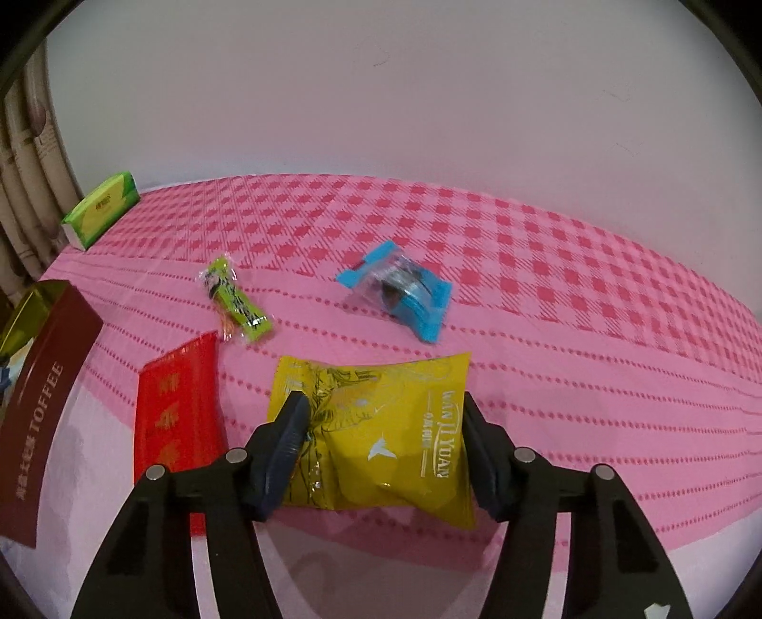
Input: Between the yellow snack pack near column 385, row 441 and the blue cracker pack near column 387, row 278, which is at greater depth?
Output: blue cracker pack
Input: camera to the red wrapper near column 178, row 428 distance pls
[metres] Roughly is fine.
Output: 0.10
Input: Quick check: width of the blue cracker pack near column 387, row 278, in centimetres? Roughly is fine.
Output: 3
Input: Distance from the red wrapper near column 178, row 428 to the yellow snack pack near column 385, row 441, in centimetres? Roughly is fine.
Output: 9
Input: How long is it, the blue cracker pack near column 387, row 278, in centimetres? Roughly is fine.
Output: 5
